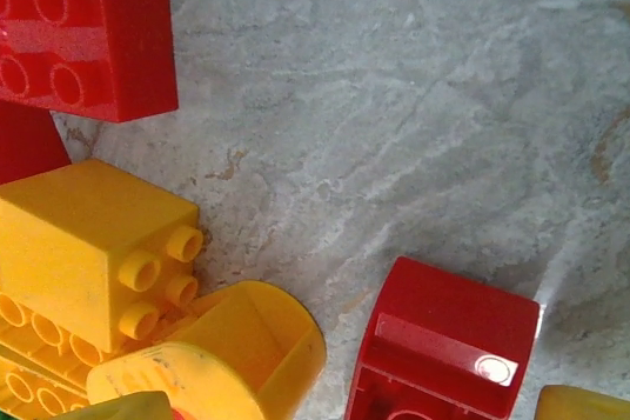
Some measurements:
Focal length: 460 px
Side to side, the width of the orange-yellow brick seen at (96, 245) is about 53 mm.
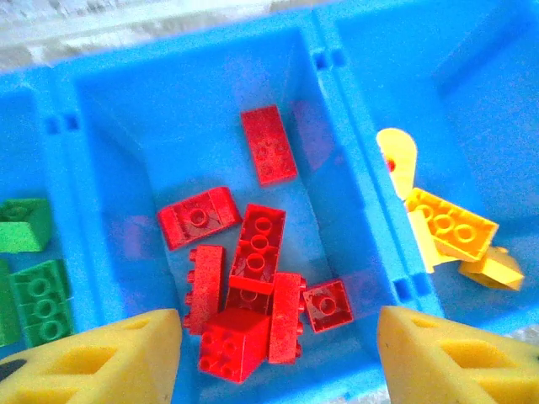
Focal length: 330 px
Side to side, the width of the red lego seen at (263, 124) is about 31 mm.
